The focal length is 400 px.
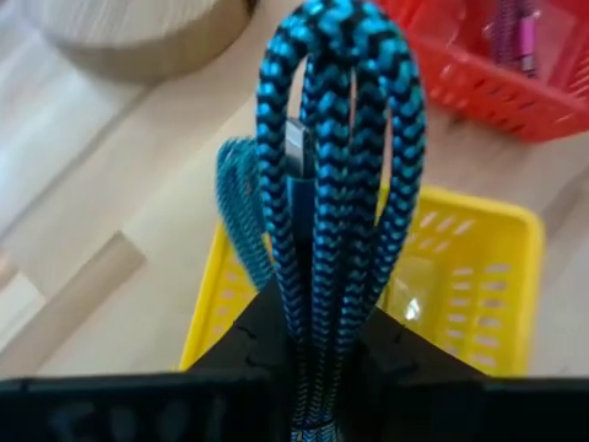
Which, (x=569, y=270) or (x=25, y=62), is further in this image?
(x=25, y=62)

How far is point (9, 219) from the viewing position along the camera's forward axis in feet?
0.692

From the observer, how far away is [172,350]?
19.5 centimetres

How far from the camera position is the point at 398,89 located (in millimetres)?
51

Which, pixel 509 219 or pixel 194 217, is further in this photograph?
pixel 194 217

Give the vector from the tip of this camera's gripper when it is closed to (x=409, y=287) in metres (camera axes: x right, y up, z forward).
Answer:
(0.048, -0.011, 0.078)

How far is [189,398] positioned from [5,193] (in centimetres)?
23.8

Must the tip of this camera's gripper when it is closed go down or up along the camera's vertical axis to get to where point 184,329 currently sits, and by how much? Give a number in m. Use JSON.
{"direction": "down", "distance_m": 0.035}

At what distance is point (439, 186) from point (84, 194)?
19.0 centimetres

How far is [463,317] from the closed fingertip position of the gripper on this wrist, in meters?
0.086

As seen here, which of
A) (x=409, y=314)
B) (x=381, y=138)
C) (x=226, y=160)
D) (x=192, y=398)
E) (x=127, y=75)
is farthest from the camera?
(x=127, y=75)

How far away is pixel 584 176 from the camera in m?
0.206

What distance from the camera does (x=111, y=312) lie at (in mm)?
199

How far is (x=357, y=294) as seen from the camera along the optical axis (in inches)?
2.73

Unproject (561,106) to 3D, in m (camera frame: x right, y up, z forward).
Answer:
(0.102, 0.044, 0.156)

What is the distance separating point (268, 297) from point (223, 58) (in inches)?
6.98

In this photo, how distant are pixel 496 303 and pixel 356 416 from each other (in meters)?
0.098

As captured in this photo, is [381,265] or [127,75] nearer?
[381,265]

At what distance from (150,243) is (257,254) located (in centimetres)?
9.2

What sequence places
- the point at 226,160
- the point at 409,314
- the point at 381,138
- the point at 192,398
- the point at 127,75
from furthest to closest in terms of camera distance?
the point at 127,75
the point at 409,314
the point at 226,160
the point at 381,138
the point at 192,398

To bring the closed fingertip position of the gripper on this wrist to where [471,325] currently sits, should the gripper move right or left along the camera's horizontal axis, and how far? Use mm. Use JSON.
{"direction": "right", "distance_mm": 65}

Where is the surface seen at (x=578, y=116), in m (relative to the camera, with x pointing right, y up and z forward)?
(0.109, 0.041, 0.158)

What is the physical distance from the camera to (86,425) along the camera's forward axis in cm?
3.5

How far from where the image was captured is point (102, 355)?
0.195 metres

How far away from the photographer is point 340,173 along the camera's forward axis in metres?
0.058

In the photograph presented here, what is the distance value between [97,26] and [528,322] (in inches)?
9.01

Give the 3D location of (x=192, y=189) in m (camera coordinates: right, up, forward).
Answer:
(-0.055, 0.017, 0.211)
